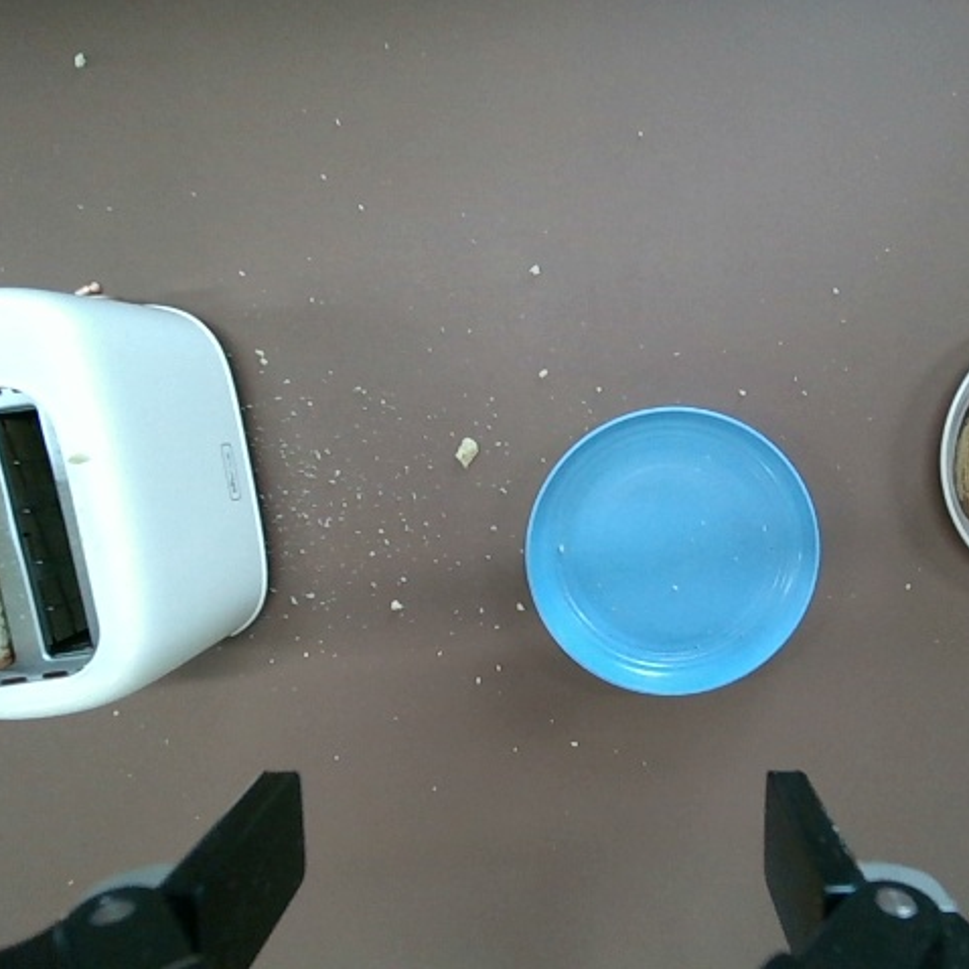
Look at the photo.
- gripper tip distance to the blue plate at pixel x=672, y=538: 38.8 cm
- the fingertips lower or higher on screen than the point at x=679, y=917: higher
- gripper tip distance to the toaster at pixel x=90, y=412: 33.8 cm
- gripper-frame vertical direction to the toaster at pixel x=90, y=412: up
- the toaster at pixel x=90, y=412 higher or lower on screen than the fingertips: higher
